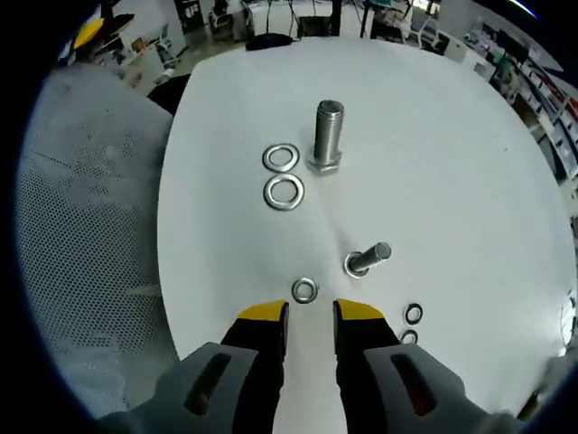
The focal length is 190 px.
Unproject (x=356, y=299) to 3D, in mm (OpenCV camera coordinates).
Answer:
(40, 61, 130)

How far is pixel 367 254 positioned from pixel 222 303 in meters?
0.113

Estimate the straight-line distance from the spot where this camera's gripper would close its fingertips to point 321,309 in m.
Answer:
0.012

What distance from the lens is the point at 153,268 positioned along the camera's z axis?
0.531 feet

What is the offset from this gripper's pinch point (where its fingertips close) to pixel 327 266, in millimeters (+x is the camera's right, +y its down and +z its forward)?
(7, -19, 12)

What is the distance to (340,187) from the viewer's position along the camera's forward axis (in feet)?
0.536

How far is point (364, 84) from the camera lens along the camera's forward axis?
0.761 feet

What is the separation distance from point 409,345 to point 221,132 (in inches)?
9.80

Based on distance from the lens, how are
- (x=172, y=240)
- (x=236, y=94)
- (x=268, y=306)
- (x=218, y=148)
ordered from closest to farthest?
(x=268, y=306) → (x=172, y=240) → (x=218, y=148) → (x=236, y=94)

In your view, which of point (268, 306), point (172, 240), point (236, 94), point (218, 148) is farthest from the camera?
point (236, 94)

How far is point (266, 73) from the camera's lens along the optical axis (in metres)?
0.250

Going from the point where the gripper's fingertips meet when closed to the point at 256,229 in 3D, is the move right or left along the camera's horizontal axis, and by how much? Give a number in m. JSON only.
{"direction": "left", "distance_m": 0.049}

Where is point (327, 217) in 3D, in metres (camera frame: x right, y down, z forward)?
(0.020, 0.000, 0.154)

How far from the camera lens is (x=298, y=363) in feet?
0.369

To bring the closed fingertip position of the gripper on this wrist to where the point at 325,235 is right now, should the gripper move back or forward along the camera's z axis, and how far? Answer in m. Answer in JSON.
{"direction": "forward", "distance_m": 0.021}

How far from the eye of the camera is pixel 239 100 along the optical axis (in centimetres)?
22.0

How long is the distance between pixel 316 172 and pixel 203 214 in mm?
110

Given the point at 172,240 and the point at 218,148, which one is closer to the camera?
the point at 172,240

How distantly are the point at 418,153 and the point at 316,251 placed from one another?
0.527ft

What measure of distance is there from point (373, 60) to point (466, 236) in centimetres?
37.8

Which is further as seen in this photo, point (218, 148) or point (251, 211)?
point (218, 148)

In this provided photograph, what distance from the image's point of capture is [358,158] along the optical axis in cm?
17.5

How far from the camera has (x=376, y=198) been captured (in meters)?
0.159

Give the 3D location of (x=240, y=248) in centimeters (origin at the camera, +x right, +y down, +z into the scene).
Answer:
(-4.9, 2.4, 14.6)

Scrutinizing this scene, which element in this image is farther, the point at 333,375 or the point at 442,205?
the point at 442,205

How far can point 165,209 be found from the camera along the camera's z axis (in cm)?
16.1

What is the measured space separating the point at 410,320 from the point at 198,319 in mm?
173
